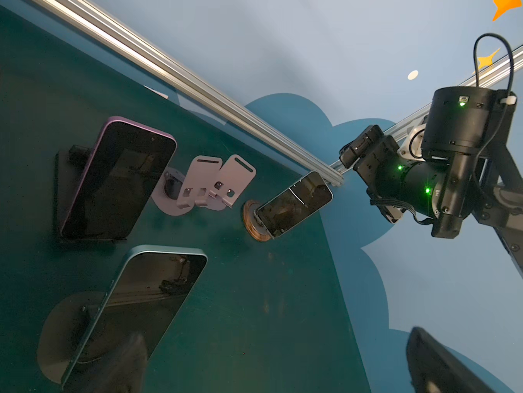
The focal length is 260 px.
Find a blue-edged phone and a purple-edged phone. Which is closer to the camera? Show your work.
Blue-edged phone: at (159, 271), depth ≈ 20.8 cm
Purple-edged phone: at (131, 153), depth ≈ 25.7 cm
Depths: 20.8 < 25.7
Answer: blue-edged phone
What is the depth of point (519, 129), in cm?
60.1
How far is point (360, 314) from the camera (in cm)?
72.8
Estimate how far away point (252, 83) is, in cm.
54.0
